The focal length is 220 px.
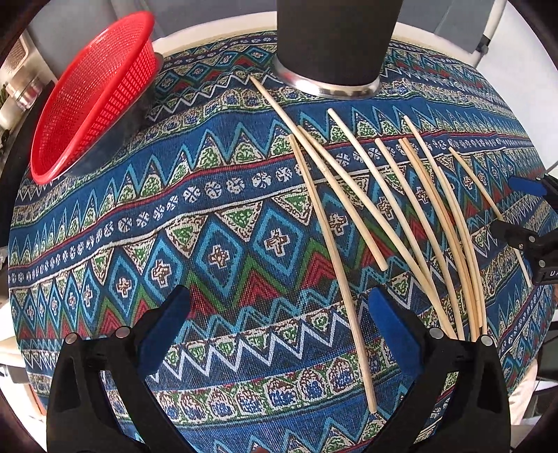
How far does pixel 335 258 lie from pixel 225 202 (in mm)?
74

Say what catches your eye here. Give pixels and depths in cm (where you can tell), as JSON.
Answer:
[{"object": "blue patterned cloth", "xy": [216, 216], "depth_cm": 12.8}, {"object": "red mesh basket", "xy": [94, 94]}]

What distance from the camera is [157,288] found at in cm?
11.4

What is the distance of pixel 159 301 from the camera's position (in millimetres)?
112

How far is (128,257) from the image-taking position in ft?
0.394

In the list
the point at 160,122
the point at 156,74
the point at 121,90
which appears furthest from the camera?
the point at 160,122

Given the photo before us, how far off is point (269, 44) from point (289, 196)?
0.724 feet

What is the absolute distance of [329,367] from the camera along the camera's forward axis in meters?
0.100

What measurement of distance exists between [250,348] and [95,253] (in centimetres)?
13.4

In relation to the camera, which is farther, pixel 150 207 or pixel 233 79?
pixel 233 79

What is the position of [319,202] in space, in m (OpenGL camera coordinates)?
(0.025, 0.015, -0.128)

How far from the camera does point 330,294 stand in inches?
4.52

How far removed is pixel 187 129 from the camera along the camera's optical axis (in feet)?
0.500

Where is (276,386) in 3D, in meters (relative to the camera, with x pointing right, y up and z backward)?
(-0.001, -0.090, -0.097)

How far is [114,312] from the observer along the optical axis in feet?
0.354

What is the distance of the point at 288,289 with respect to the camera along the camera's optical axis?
0.116m

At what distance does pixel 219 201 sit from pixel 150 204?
2.09 inches

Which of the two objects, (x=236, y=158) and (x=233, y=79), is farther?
(x=233, y=79)
